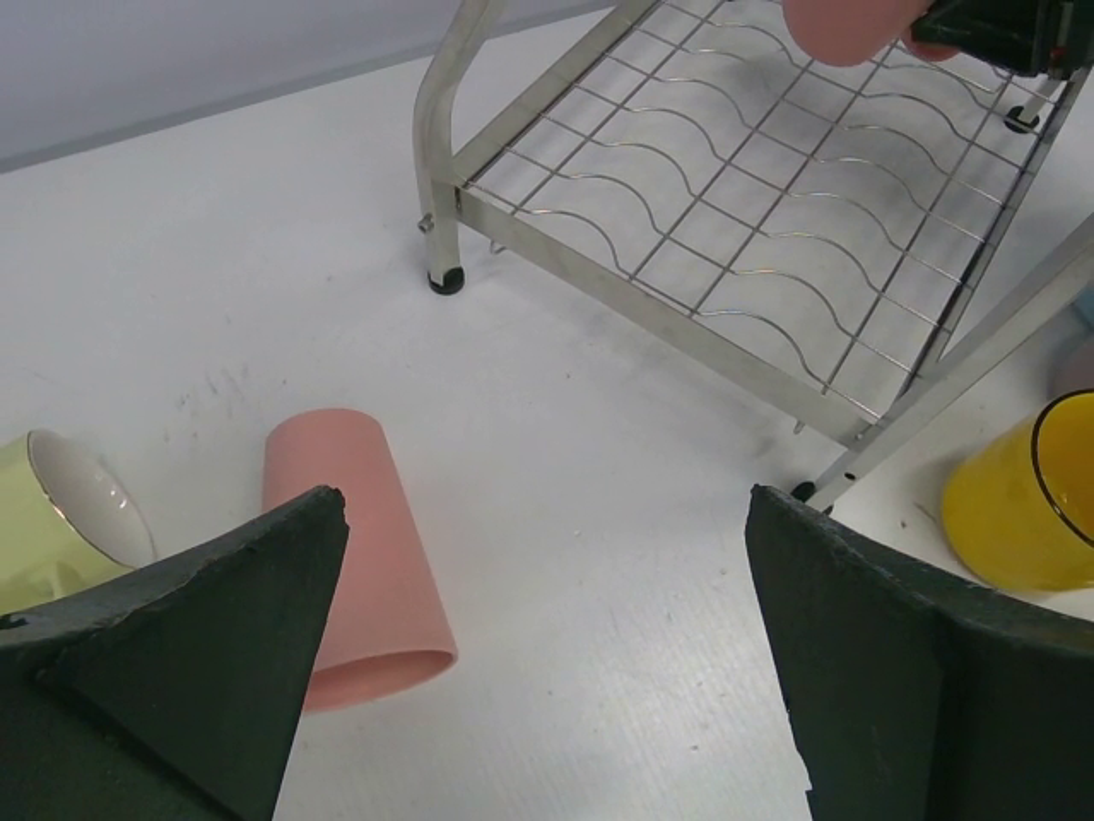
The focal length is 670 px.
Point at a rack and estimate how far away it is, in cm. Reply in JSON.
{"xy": [795, 218], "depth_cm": 47.0}
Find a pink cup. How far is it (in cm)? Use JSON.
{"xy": [388, 640], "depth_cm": 27.7}
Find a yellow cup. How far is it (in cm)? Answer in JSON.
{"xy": [1019, 500], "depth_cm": 31.1}
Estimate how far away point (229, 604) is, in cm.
9.5
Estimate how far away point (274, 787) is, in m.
0.11
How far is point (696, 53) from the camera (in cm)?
53.1
